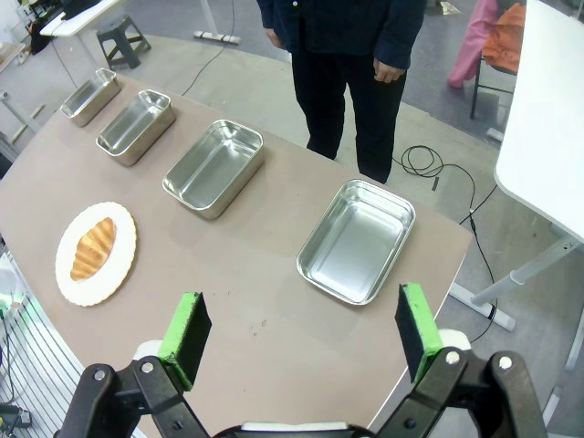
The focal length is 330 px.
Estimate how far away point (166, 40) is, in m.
2.545
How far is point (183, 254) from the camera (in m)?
0.565
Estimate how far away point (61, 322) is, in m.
0.539
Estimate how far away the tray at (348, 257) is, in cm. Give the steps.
Actual size: about 13.3 cm
Edge pixels: (319, 222), (394, 261)
Size in pixels = sqrt((394 - 319)^2 + (261 - 222)^2) = 85 px
Distance from the camera = focal length * actual size / size in pixels = 330 * 13.3 / 85 = 51.6 cm
